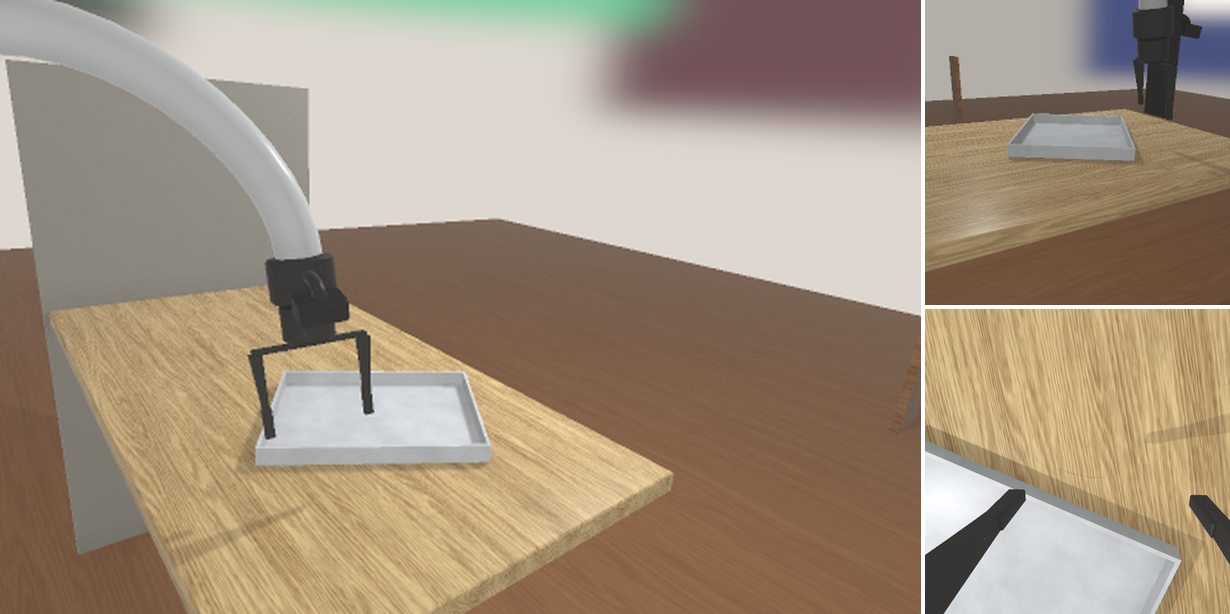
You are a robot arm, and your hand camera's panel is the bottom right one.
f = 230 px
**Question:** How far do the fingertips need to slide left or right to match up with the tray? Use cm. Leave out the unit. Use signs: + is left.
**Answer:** 8.2

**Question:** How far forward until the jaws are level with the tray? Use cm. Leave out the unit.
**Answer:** 7.1

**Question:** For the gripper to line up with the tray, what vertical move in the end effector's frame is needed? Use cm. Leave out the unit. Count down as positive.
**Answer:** 9.2

